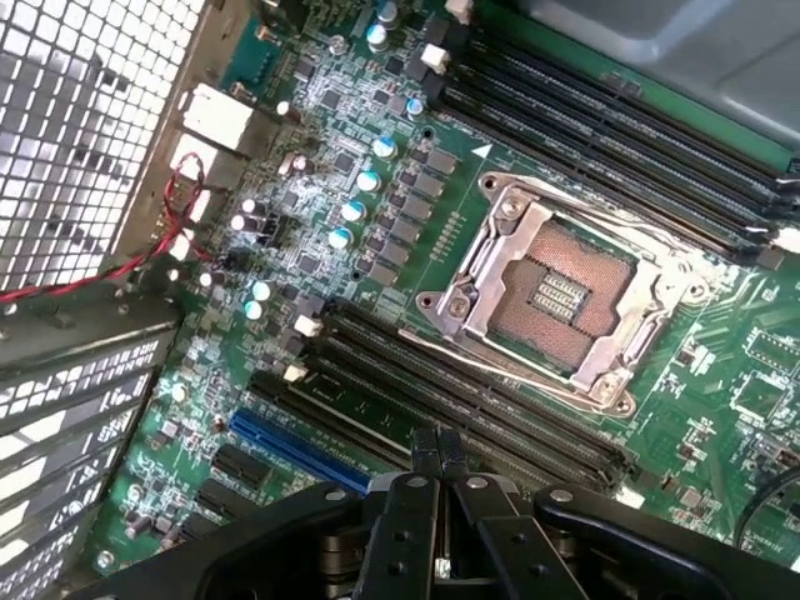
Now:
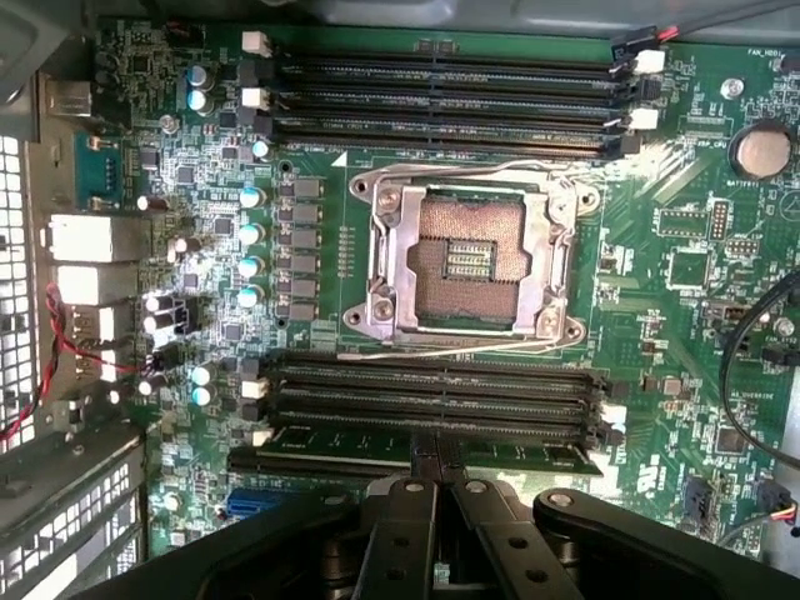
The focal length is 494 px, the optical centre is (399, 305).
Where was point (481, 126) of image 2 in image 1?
[629, 178]
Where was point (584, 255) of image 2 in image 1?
[667, 340]
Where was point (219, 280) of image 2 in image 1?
[316, 210]
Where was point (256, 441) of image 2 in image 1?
[289, 375]
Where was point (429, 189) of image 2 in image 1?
[554, 215]
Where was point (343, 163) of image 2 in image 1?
[483, 153]
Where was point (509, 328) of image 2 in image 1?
[566, 376]
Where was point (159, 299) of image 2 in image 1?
[256, 203]
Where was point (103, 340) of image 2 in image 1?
[189, 219]
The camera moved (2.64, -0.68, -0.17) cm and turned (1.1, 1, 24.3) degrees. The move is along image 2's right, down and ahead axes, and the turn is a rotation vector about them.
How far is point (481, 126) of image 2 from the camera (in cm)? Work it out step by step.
Same point in image 1: (629, 178)
Lens distortion: small
Corrected for the turn = (629, 178) rotated by (-1.1, -1, -24.3) degrees = (548, 108)
Disparity in x = 548 - 481 = 67 px
Pixels from centre = 548 - 399 = 149 px
Depth = (focal length * move right - pixels from centre * move ahead) / disparity = (494 * 2.64 - 149 * (-0.17)) / 67 = (1304.16 - (-25.33)) / 67 = 1329.49 / 67 = 19.8 cm
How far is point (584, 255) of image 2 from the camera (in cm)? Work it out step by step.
Same point in image 1: (667, 340)
Lens distortion: small
Corrected for the turn = (667, 340) rotated by (-1.1, -1, -24.3) degrees = (649, 238)
Disparity in x = 649 - 584 = 65 px
Pixels from centre = 649 - 399 = 250 px
Depth = (focal length * move right - pixels from centre * move ahead) / disparity = (494 * 2.64 - 250 * (-0.17)) / 65 = (1304.16 - (-42.5)) / 65 = 1346.66 / 65 = 20.7 cm
